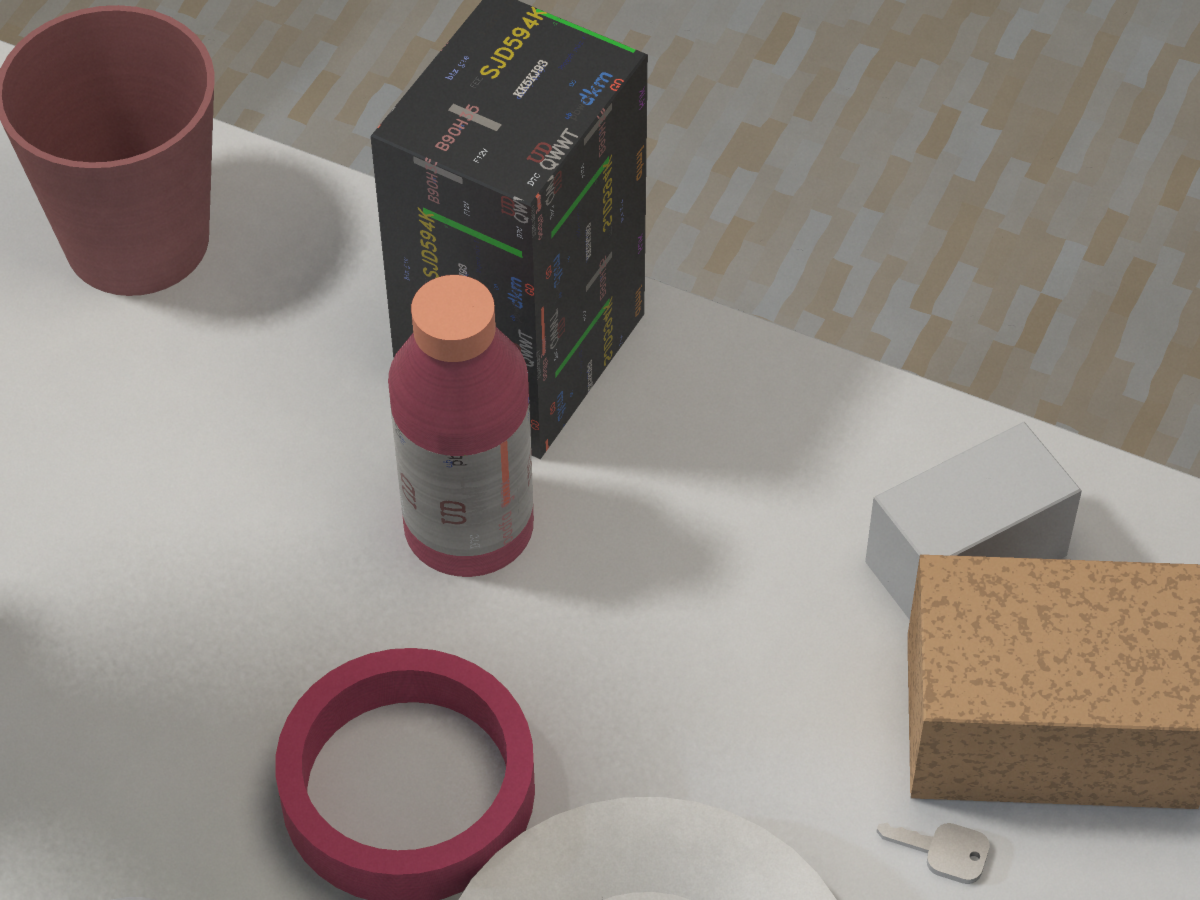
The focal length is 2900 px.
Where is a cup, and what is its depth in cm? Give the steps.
Location: (114, 113)
Endpoints: (13, 147), (211, 153)
Span in the image = √((211 − 13)² + (153 − 147)²) = 198 px
Actual span ≈ 8.1 cm
Distance = focal length × actual span ÷ span in the image = 2900 × 8.1 ÷ 198 = 118.6 cm
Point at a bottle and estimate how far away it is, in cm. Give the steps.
Location: (462, 432)
Endpoints: (393, 429), (529, 421)
Span in the image = √((529 − 393)² + (429 − 421)²) = 136 px
Actual span ≈ 5.1 cm
Distance = focal length × actual span ÷ span in the image = 2900 × 5.1 ÷ 136 = 108.7 cm
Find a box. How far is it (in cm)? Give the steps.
Location: (974, 510)
Endpoints: (875, 573), (1069, 476)
Span in the image = √((1069 − 875)² + (573 − 476)²) = 217 px
Actual span ≈ 8.5 cm
Distance = focal length × actual span ÷ span in the image = 2900 × 8.5 ÷ 217 = 113.6 cm
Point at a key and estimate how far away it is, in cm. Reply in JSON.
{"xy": [945, 849], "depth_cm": 107.0}
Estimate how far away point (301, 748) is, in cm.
107.2
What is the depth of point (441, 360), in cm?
104.9
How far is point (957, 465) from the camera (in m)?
1.117
